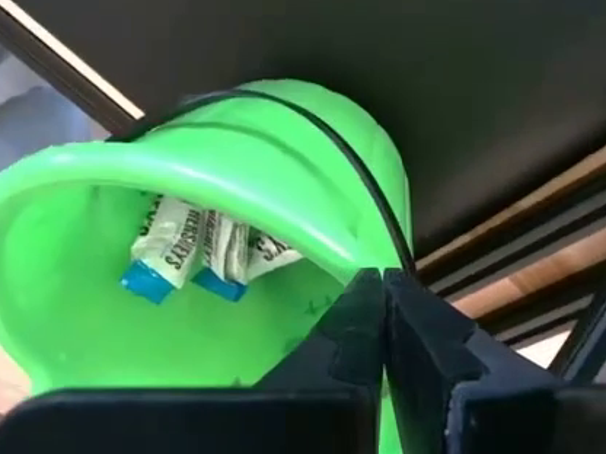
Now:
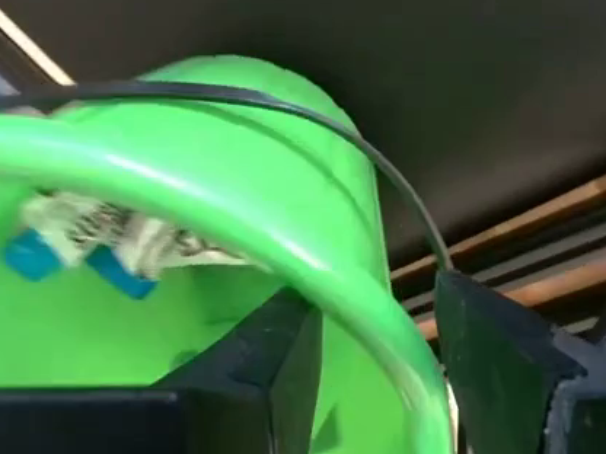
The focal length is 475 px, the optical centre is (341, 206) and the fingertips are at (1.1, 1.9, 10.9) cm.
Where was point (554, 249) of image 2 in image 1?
[578, 213]
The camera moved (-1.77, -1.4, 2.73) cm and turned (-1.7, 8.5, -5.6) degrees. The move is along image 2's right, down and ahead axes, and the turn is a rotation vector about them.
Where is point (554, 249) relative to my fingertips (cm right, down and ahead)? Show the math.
Same point in image 1: (578, 213)
Lens distortion: small
Corrected for the turn = (578, 213) rotated by (1.7, -8.5, 5.6) degrees = (494, 217)
Shift in x = 494 - 554 = -60 px
Pixels from centre = 494 - 341 = 153 px
Depth = (focal length × move right - pixels from centre × move ahead) / shift = (475 × (-1.77) - 153 × 2.73) / (-60) = (-840.75 - 417.69) / (-60) = -1258.44 / (-60) = 21.0 cm
Right of the camera = (x - centre x) × depth / focal length = (554 - 341) × 21.0 / 475 = 9.4 cm
Down from the camera = (y - centre y) × depth / focal length = (249 - 206) × 21.0 / 475 = 1.9 cm
From the fingertips = (right, down, depth) - fingertips = (9.4, 1.9, 21.0) - (1.1, 1.9, 10.9) = (8.3, 0.0, 10.1) cm
Would closing now pinch that exact spot? no
